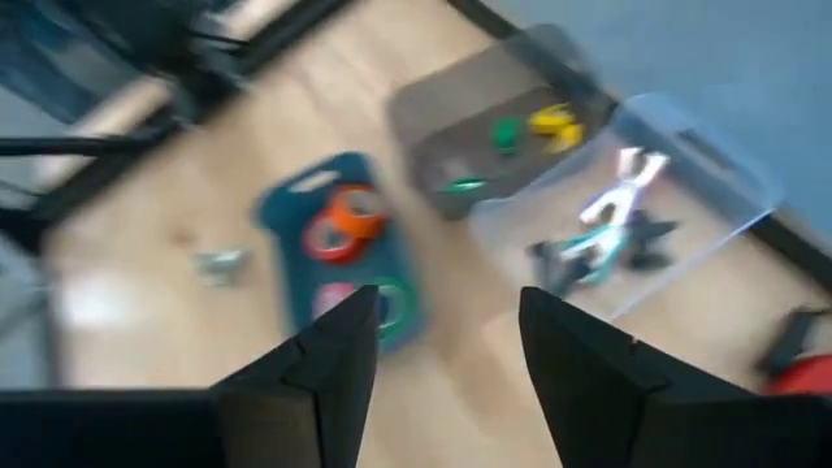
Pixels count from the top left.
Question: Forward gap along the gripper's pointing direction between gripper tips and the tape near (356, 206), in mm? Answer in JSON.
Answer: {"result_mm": 339}

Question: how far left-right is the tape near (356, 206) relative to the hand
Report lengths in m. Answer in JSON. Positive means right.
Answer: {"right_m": -0.073}

